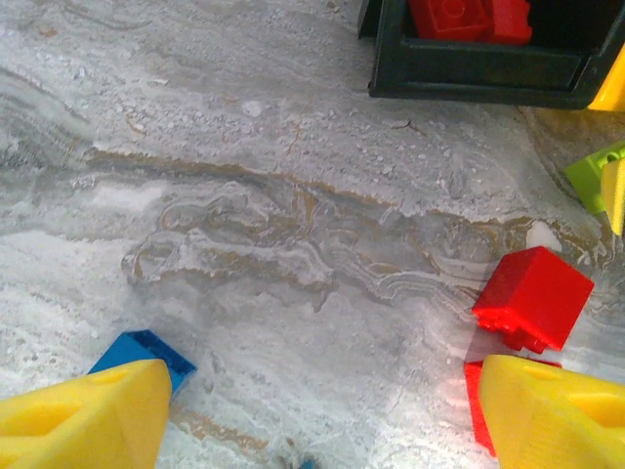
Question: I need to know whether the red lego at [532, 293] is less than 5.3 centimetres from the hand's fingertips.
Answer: No.

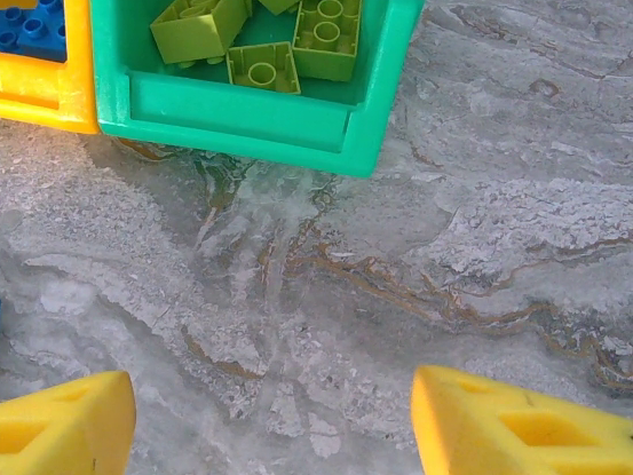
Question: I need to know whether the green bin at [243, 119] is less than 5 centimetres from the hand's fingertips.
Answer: No.

